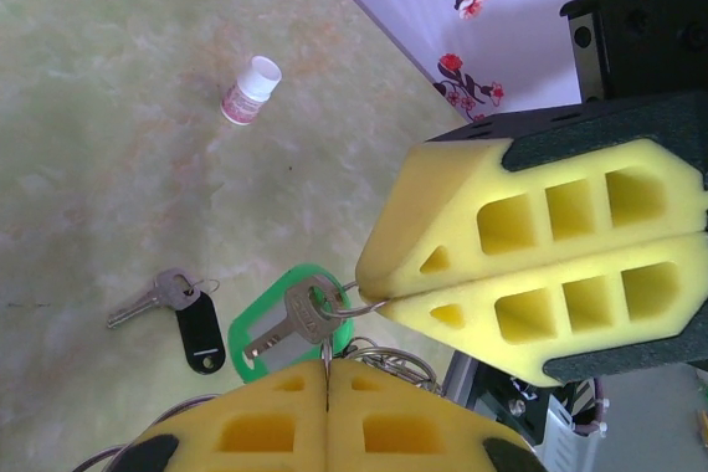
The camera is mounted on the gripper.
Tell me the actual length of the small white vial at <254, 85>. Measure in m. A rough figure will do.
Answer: 0.06m.
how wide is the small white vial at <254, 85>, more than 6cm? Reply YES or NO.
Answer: NO.
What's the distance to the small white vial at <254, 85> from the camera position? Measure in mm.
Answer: 359mm.
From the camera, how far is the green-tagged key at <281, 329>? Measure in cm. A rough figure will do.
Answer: 11cm.
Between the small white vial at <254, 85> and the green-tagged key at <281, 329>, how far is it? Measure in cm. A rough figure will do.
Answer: 28cm.
